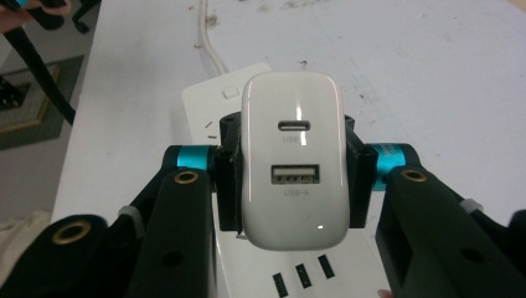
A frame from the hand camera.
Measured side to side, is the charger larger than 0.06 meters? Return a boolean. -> false
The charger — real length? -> 0.06 meters
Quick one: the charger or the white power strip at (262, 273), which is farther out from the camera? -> the white power strip
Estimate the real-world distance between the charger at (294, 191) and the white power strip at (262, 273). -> 0.09 meters
